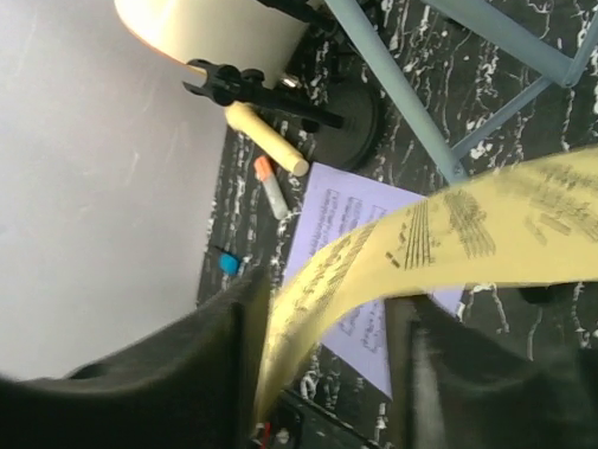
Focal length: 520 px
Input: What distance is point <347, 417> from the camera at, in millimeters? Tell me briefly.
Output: It's roughly 584 mm from the lens.
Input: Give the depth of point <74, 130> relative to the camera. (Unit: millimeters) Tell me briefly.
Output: Point <74, 130> sits about 849 mm away.
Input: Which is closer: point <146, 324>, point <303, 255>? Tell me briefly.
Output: Point <303, 255> is closer.
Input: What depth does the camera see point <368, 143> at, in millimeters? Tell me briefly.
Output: Its depth is about 600 mm.
